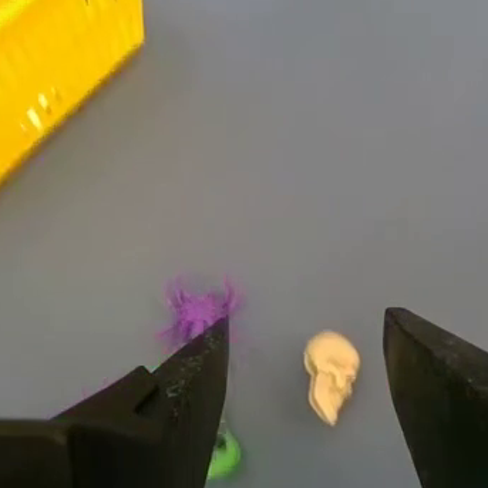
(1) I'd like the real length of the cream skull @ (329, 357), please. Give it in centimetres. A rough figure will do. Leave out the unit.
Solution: 2
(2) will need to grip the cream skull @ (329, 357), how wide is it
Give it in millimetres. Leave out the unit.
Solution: 14
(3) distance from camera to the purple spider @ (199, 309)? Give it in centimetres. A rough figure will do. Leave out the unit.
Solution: 15
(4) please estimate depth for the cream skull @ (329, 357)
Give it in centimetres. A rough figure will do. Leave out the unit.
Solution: 13
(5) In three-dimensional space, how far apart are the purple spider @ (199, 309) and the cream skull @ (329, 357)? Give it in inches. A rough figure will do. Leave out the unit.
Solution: 2
